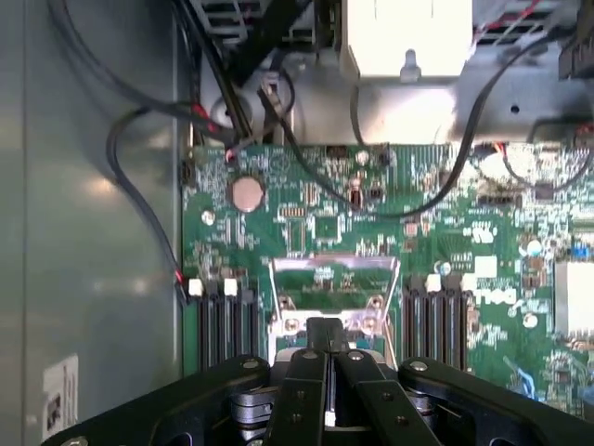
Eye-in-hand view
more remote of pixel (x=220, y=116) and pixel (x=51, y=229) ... Pixel (x=220, y=116)
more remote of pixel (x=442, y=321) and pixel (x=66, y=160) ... Pixel (x=442, y=321)
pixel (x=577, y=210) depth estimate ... 21.8 cm
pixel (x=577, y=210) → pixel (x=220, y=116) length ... 23.0 cm
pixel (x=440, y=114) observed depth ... 23.4 cm
